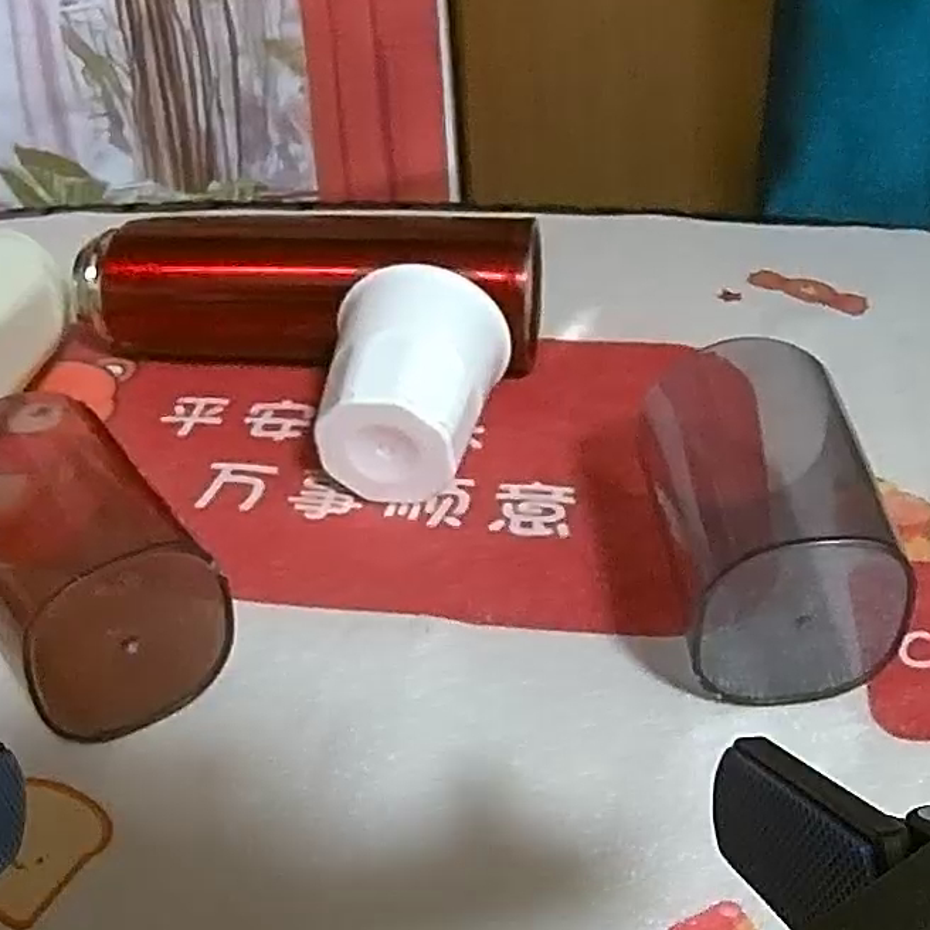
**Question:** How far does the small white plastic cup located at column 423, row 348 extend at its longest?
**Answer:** About 8.4 centimeters.

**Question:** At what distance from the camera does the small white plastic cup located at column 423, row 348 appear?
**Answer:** About 34.8 centimeters.

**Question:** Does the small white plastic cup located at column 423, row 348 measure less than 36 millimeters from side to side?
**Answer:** Nope.

